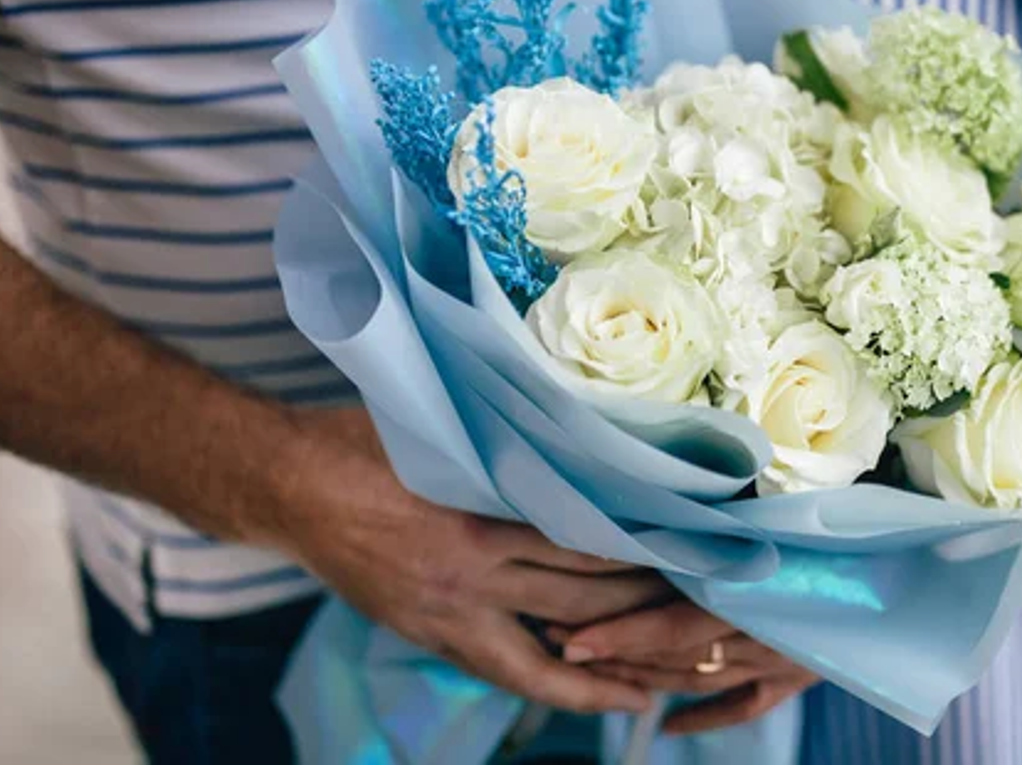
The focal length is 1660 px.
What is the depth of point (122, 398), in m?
0.886
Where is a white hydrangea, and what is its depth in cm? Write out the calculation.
Pixel: (736, 176)
Edges: (687, 67), (805, 294)
Size in pixels = sqrt((805 - 687)^2 + (294 - 67)^2) = 256 px
True size ≈ 11.5 cm
Depth = focal length * true size / size in pixels = 1660 * 11.5 / 256 = 74.6 cm
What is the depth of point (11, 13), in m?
0.935
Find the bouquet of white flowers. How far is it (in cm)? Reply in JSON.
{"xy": [838, 260], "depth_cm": 77.1}
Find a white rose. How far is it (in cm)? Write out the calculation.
Pixel: (564, 161)
Edges: (477, 109), (628, 208)
Size in pixels = sqrt((628 - 477)^2 + (208 - 109)^2) = 181 px
True size ≈ 7.7 cm
Depth = focal length * true size / size in pixels = 1660 * 7.7 / 181 = 70.6 cm
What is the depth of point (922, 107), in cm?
78.2
